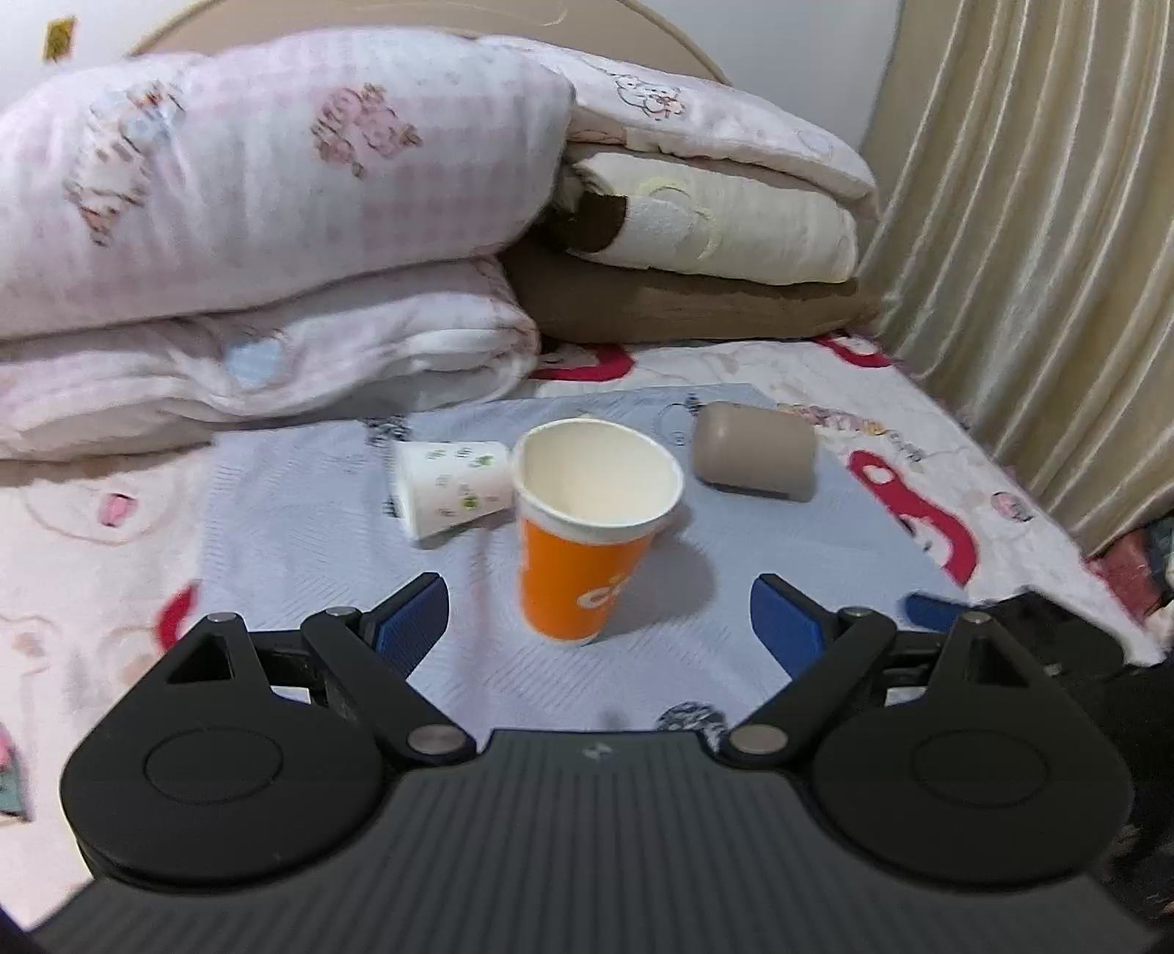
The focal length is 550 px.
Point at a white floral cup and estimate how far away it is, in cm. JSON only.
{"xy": [451, 489], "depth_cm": 36.7}
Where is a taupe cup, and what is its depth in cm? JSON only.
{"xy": [756, 452], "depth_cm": 46.5}
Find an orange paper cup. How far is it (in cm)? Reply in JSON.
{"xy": [587, 536], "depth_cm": 26.0}
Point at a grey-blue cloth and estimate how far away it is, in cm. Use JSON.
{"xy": [293, 529], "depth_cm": 36.8}
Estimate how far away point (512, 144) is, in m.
0.40
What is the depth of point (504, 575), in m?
0.38
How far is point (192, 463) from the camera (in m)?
0.40
